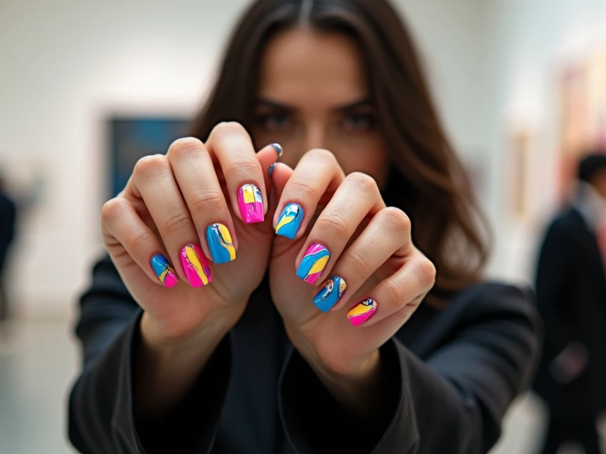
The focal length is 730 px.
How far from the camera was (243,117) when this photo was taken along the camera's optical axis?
147cm

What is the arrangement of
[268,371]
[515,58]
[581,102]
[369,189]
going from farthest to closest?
[515,58] → [581,102] → [268,371] → [369,189]

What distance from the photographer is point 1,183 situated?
9.17 meters

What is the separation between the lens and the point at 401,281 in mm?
908

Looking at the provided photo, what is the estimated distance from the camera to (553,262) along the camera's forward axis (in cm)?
458

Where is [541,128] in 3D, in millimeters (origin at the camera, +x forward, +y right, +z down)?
(9761, 3154, -1304)

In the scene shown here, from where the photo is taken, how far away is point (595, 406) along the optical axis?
4.44m

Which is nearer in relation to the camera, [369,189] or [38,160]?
[369,189]

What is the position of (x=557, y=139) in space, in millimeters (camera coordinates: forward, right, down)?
(8963, 3090, -1057)

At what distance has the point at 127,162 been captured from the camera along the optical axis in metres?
12.2

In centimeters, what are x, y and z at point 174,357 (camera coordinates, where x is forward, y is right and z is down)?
(108, -19, 19)

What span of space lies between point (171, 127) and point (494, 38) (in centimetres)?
562

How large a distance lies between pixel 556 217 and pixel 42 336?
24.6 feet

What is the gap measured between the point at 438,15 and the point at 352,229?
12.5 metres

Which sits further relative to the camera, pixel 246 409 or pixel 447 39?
pixel 447 39

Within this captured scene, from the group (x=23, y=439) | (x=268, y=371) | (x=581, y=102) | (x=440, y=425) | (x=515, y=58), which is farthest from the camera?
(x=515, y=58)

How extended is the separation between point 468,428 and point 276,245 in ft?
1.55

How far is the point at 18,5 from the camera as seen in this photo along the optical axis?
1180 centimetres

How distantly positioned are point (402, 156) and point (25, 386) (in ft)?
21.1

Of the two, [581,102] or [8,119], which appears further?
[8,119]

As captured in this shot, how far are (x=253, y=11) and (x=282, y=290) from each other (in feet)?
2.47

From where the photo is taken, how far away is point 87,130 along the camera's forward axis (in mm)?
12047

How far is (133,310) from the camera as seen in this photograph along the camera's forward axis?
5.02 ft
